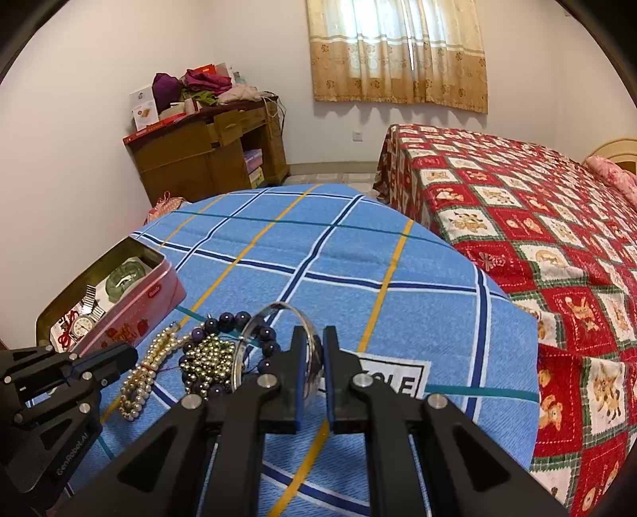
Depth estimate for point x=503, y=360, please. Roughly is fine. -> Its depth is about 105 mm.
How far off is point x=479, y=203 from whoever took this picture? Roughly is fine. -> Somewhere near 317 mm.
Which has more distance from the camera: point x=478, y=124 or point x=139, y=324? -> It would be point x=478, y=124.
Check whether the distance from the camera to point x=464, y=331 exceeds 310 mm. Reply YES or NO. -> NO
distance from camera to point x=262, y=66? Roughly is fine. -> Looks like 1514 mm.
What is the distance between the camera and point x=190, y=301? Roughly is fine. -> Depth: 226 mm.
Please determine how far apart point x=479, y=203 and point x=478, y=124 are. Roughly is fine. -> Estimated: 2051 mm.
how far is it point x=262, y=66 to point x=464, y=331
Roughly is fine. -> 2326 mm
